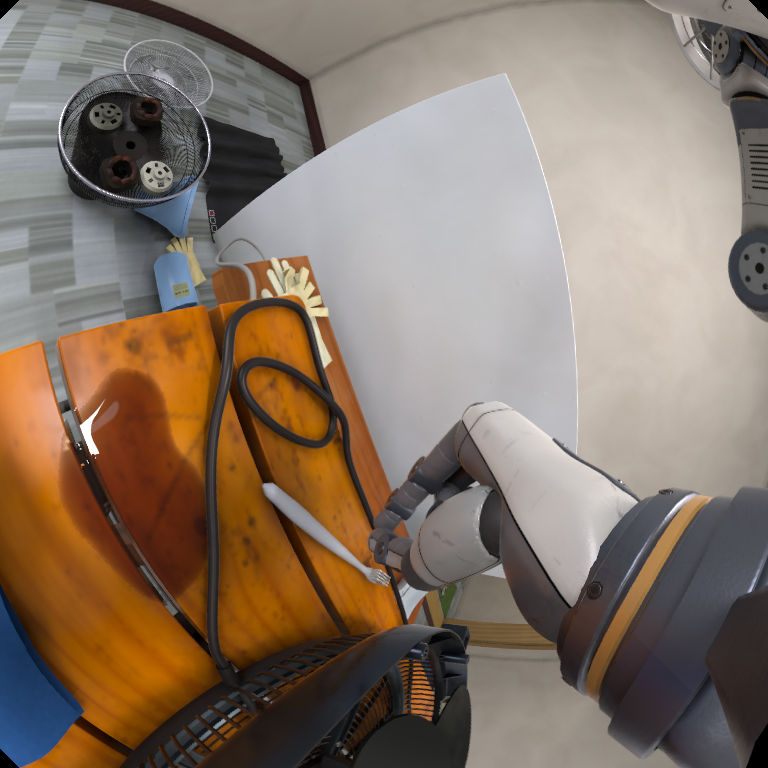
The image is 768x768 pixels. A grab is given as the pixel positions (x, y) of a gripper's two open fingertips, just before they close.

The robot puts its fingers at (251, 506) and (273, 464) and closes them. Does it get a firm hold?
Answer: No

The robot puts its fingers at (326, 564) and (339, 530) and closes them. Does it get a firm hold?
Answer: Yes

